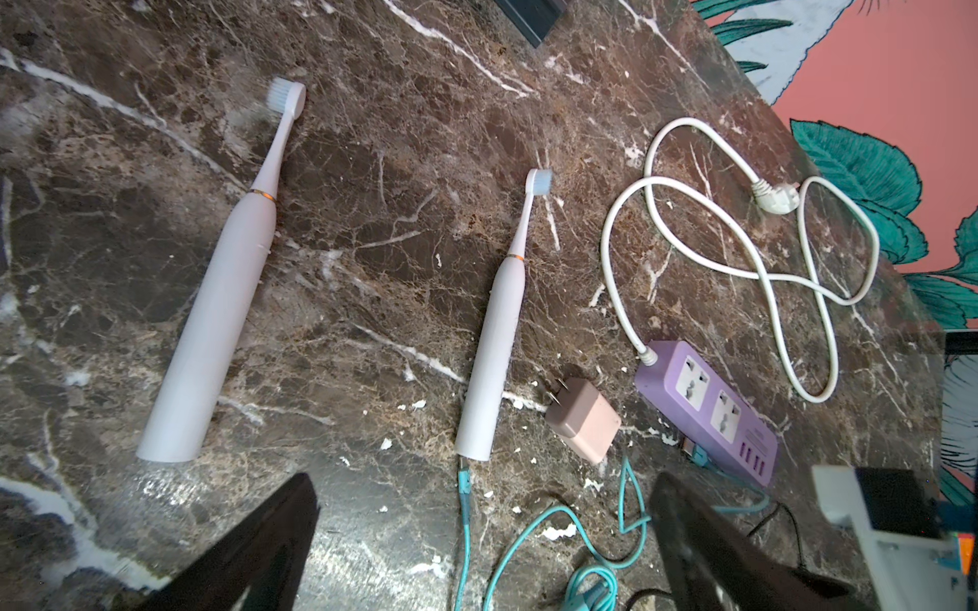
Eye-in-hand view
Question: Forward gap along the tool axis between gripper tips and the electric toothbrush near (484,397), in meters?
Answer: About 0.114 meters

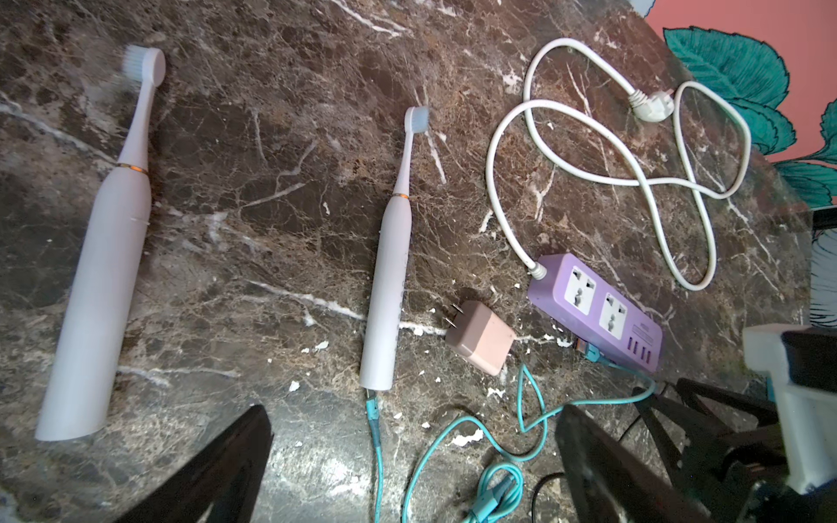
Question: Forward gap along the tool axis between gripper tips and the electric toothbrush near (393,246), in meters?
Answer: About 0.139 meters

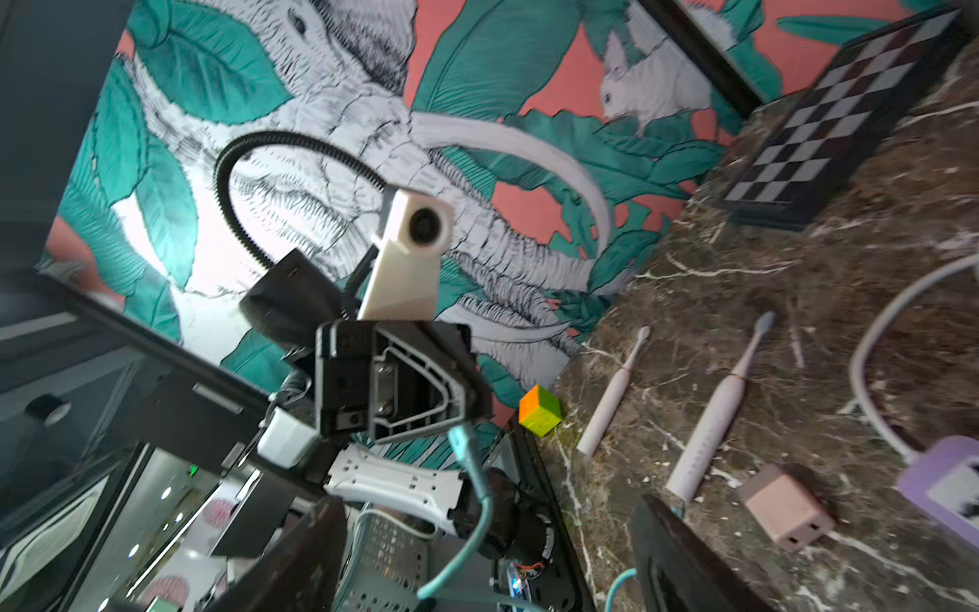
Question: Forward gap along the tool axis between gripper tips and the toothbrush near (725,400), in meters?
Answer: About 0.225 meters

